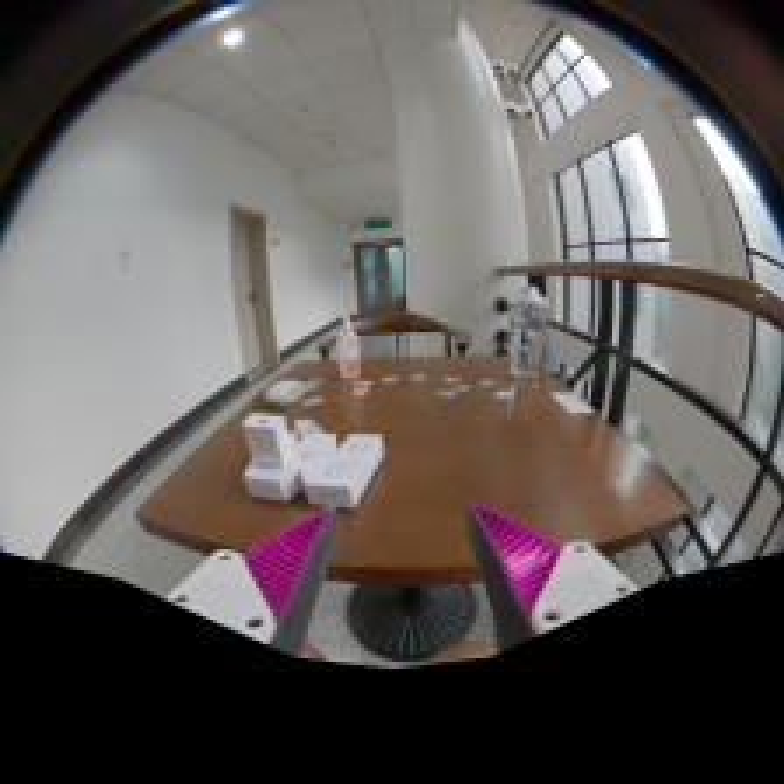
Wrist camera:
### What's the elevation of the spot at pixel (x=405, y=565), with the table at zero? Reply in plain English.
It's 0.0 cm up.

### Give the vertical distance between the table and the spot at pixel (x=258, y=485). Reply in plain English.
It's 2.4 cm up.

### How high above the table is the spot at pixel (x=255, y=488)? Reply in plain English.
It's 1.9 cm up.

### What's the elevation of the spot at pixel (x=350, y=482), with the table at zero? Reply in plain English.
Its height is 3.5 cm.

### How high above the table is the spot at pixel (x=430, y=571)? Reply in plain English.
It's 0.0 cm up.

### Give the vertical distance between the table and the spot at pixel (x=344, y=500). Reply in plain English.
It's 1.6 cm up.

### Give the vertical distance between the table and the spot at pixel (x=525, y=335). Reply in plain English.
Its height is 10.3 cm.

